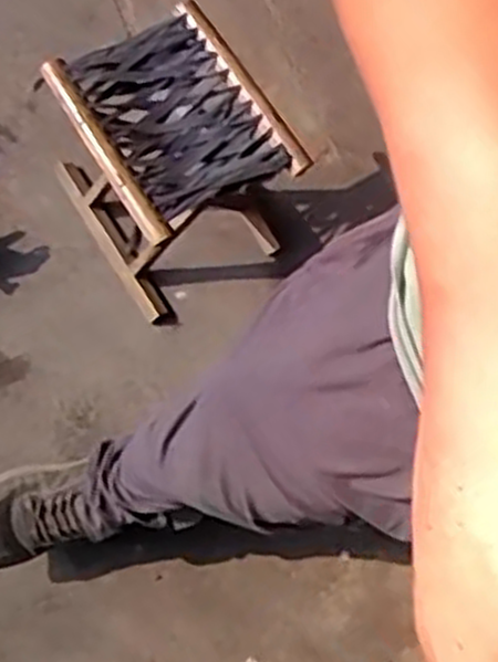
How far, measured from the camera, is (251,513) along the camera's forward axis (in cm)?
70.6

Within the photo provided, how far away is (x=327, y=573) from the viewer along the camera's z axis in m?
1.252

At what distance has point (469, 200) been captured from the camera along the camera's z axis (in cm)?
20.8

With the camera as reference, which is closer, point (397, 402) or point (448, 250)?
point (448, 250)

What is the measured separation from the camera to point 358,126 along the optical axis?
1469mm

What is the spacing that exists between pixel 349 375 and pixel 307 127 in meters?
0.991

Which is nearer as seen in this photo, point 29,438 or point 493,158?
point 493,158

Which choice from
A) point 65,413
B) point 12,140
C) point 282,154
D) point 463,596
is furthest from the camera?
point 12,140

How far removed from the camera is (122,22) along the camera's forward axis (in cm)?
167.0

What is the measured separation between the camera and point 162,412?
0.863 metres

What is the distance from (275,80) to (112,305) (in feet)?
1.581

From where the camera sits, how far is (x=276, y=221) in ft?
4.609

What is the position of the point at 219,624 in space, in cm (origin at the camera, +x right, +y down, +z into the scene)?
(-3.9, 38.9, 123.1)

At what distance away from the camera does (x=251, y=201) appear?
138.5cm

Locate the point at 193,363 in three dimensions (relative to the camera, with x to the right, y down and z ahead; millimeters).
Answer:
(-82, 46, 1325)

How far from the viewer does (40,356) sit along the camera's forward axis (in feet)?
4.415

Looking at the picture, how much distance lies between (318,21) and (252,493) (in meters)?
1.097

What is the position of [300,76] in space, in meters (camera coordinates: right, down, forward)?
(0.089, -0.438, 1.499)

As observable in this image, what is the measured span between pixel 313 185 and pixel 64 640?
761 millimetres

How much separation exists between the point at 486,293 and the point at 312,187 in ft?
4.104

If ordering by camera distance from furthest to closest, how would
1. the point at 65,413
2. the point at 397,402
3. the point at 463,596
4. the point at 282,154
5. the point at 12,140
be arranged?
the point at 12,140, the point at 65,413, the point at 282,154, the point at 397,402, the point at 463,596

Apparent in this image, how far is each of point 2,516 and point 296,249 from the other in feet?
1.895

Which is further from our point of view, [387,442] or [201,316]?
[201,316]
